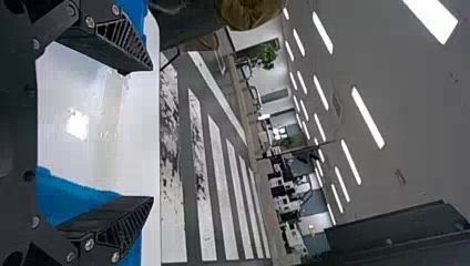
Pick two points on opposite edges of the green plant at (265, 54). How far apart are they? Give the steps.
Physical size ≈ 76.3 cm
Endpoints: (261, 66), (270, 44)
Size in pixels = √((270 - 261)² + (66 - 44)²) = 24 px
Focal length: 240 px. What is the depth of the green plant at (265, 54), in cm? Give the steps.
Distance = focal length × physical size / size in pixels = 240 × 76.3 / 24 = 763.0 cm
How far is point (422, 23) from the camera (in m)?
2.510
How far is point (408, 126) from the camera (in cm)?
328.1
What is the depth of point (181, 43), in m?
1.632
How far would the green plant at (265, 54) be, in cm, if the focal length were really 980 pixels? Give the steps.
Distance = focal length × physical size / size in pixels = 980 × 76.3 / 24 = 3115.6 cm
